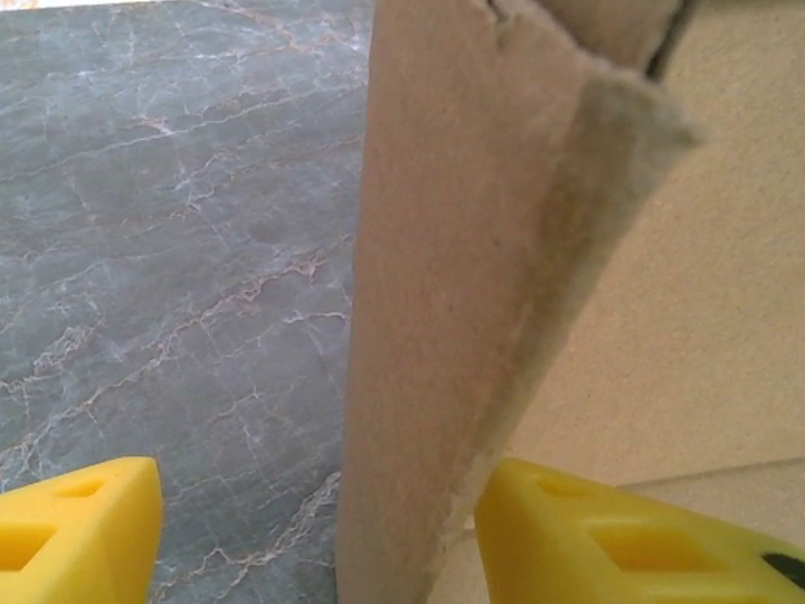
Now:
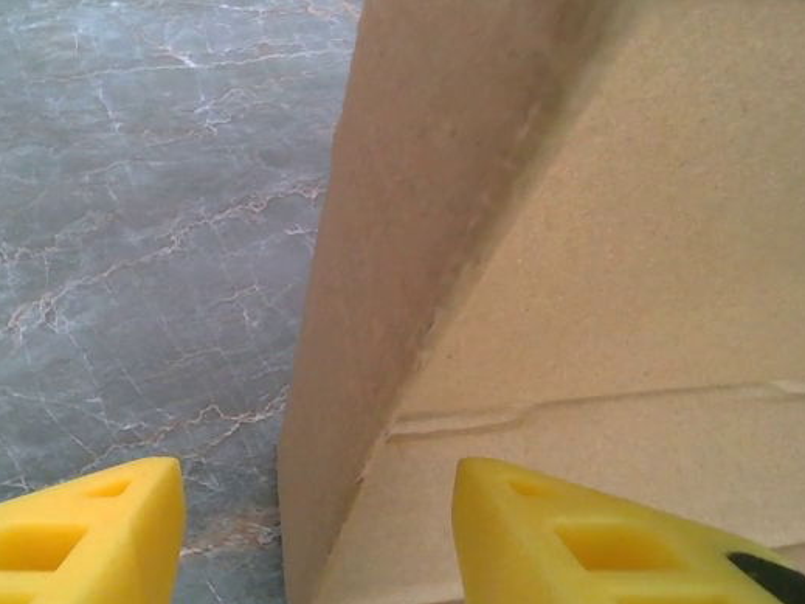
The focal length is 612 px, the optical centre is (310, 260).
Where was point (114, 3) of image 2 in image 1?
[82, 73]
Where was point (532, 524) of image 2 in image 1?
on the gripper
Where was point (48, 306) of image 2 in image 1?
[31, 450]
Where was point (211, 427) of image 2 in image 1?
[217, 576]
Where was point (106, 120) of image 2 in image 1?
[80, 213]
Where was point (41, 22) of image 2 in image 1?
[6, 108]
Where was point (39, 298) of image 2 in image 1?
[21, 441]
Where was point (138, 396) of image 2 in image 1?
hidden
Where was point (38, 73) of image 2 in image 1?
[6, 169]
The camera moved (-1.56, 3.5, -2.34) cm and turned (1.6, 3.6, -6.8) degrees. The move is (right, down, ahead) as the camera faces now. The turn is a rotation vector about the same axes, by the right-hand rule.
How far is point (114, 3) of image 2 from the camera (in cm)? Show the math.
Same point in image 1: (82, 73)
Lens distortion: small
Without the rotation = (82, 73) rotated by (-1.6, -3.6, 6.8) degrees = (63, 59)
Parallax in y = 59 - 3 = 56 px
Pixels from centre = 59 - 260 = -201 px
Depth = (focal length * move down - pixels from centre * move ahead) / parallax = (612 * 3.5 - (-201) * (-2.34)) / 56 = (2142 - 470.34) / 56 = 1671.66 / 56 = 29.9 cm
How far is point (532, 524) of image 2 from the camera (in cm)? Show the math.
Same point in image 1: it moves with the camera, so can't triangulate
Depth by eye ≈ 6.9 cm
